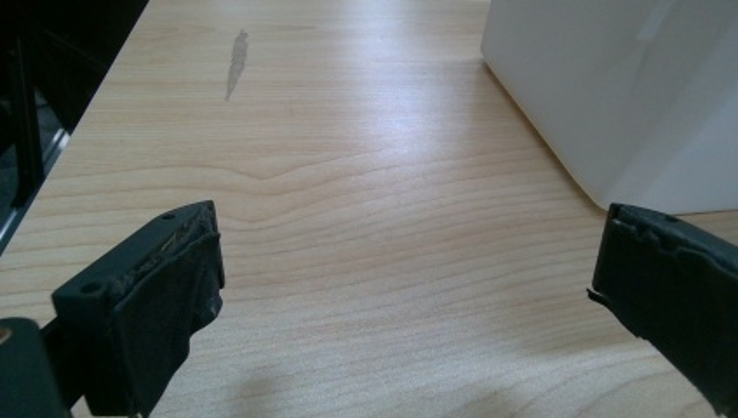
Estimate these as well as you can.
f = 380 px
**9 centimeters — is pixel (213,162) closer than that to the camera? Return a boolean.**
false

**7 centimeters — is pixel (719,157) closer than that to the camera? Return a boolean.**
false

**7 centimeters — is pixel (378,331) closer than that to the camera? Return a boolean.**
false

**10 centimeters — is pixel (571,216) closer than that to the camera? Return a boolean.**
false

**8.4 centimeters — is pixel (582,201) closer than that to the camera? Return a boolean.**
false

